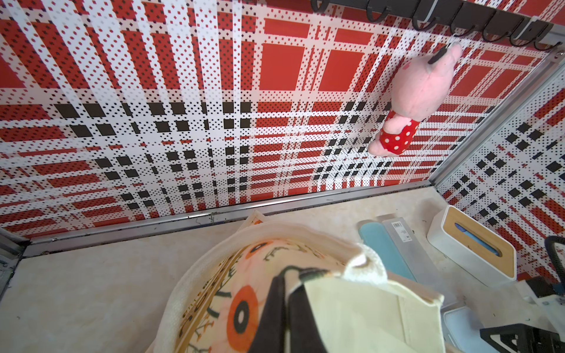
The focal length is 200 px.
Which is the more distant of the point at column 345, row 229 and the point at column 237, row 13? point at column 345, row 229
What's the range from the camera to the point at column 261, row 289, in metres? 0.098
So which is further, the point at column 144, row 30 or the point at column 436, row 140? point at column 436, row 140
